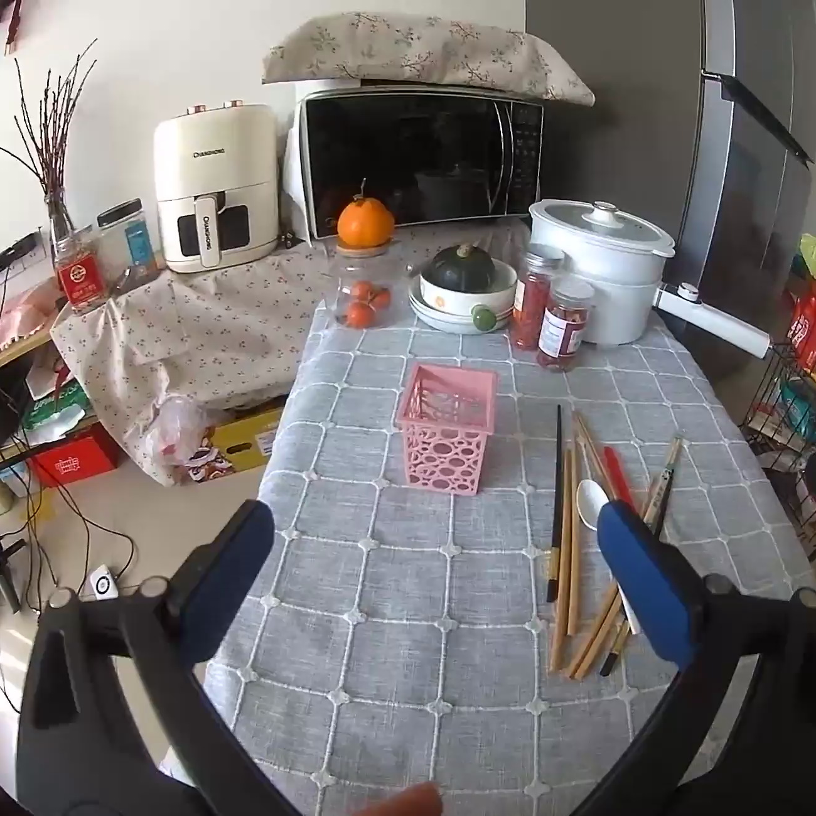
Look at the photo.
(1) How much does the pink basket measure along its longest side?
Options: 11.5 centimetres | 5.9 centimetres
Solution: 11.5 centimetres
(2) Not the length, the width: how wide is the pink basket?
Options: 11.1 centimetres | 7.1 centimetres
Solution: 7.1 centimetres
(3) Let me check the distance from the black chopstick at (x=557, y=516) to the red utensil at (x=612, y=463).
Options: 17.9 centimetres | 3.1 centimetres | 10.0 centimetres | 5.6 centimetres
Solution: 10.0 centimetres
(4) How far back from the lens is the red utensil at (x=612, y=463)?
Options: 144.3 centimetres | 74.3 centimetres | 38.2 centimetres
Solution: 38.2 centimetres
